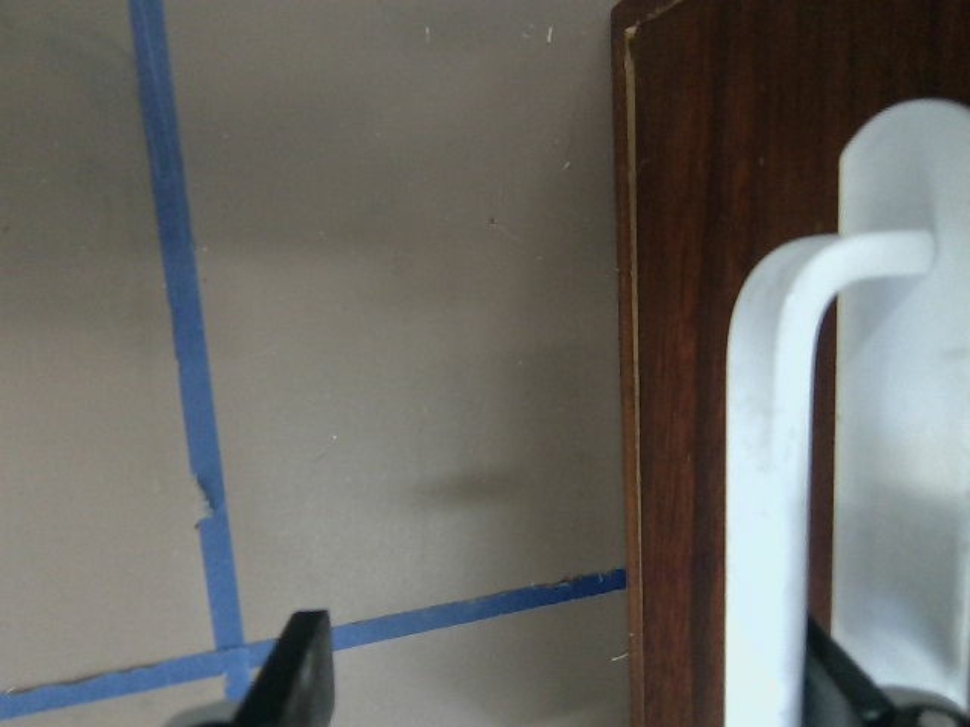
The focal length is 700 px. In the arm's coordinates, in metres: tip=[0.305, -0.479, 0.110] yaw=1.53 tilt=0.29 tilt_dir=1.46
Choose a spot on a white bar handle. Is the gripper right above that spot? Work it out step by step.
White bar handle: at (773, 455)
Where the gripper would land: (435, 485)
Error right in the picture ≈ 0.031 m
Error up in the picture ≈ 0.045 m
Picture right, in the arm's axes = (cos(yaw), sin(yaw)) = (cos(1.53), sin(1.53)) = (0.041, 0.999)
Picture up, in the arm's axes = (-sin(yaw), cos(yaw)) = (-0.999, 0.041)
Move = error right × picture right + error up × picture up = 0.031 × (0.041, 0.999) + 0.045 × (-0.999, 0.041) = (-0.044, 0.033) m
Target = tip + move = (0.305, -0.479) + (-0.044, 0.033) = (0.261, -0.446) m
Length of the move = √((-0.044)² + 0.033²) = 0.055 m
Lined up (within 0.02 m)? 0.055 ≥ 0.02, so no
